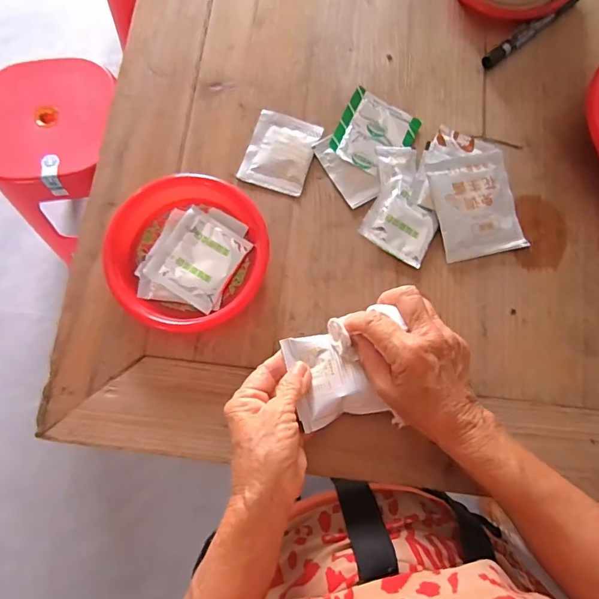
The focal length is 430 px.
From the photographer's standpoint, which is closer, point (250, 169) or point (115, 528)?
point (250, 169)

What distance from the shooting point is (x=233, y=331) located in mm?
393

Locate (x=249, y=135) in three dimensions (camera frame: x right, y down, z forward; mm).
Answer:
(-50, -164, 434)

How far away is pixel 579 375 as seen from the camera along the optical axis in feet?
1.26

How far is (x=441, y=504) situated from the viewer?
391 mm

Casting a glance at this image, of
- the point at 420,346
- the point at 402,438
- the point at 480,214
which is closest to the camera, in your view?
the point at 420,346

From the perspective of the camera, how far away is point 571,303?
1.298 feet

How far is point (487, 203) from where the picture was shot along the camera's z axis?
0.41 m

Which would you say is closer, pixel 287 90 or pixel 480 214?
pixel 480 214

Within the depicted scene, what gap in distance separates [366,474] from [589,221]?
12.40 inches

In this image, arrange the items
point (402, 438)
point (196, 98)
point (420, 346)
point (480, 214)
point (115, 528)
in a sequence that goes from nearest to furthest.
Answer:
point (420, 346) < point (402, 438) < point (480, 214) < point (196, 98) < point (115, 528)

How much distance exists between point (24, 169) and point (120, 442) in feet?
2.45

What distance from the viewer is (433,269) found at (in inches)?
15.95

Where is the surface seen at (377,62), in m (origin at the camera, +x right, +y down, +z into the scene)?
(0.081, -0.248, 0.453)

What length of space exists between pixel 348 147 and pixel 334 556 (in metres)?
0.36

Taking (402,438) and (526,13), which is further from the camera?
(526,13)

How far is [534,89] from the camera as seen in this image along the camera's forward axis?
1.458 feet

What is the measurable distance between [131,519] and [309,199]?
1.08 meters

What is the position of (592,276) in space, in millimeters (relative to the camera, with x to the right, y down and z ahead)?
(272, -21, 403)

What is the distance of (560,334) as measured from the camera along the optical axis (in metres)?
0.39

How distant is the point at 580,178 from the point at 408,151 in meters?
0.17

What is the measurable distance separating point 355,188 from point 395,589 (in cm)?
32.5

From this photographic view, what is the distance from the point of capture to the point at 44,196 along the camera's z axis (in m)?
0.90
